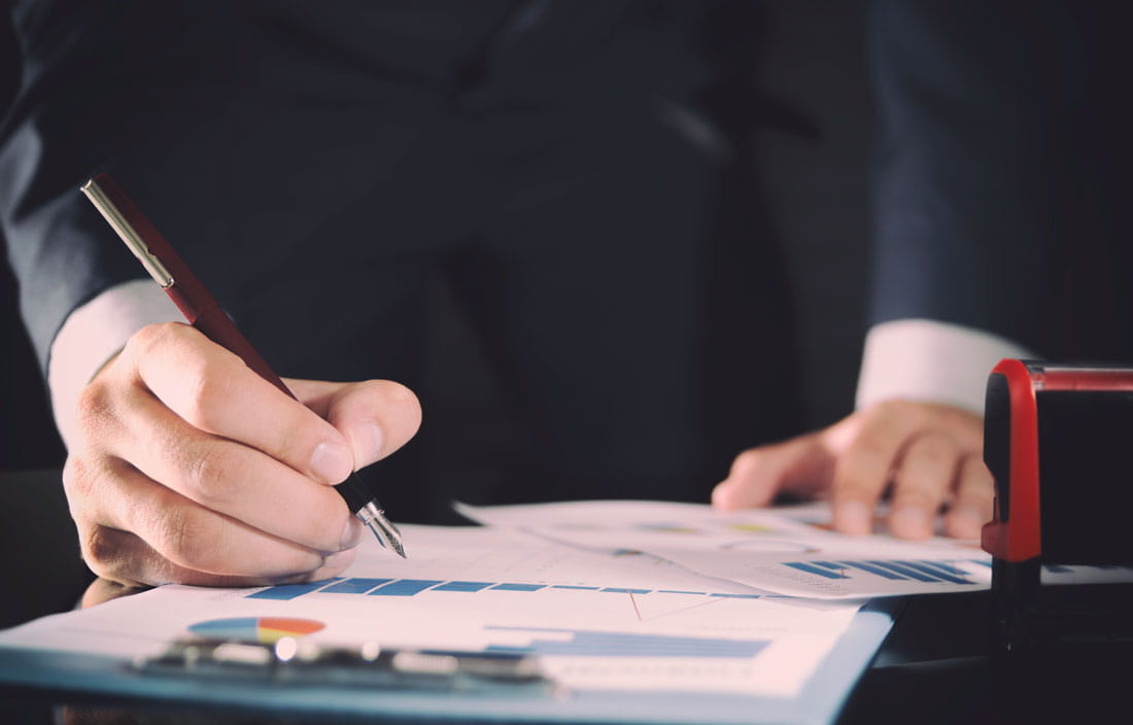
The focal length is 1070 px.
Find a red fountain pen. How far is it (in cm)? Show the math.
Location: (212, 323)
Opposite edges: (93, 180), (403, 554)
Size in pixels = sqrt((403 - 93)^2 + (554 - 180)^2) = 486 px
Actual size: about 13.0 cm
Depth = focal length * actual size / size in pixels = 1070 * 13.0 / 486 = 28.6 cm
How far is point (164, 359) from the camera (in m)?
0.273
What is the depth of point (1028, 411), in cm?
25.0
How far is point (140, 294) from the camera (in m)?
0.379
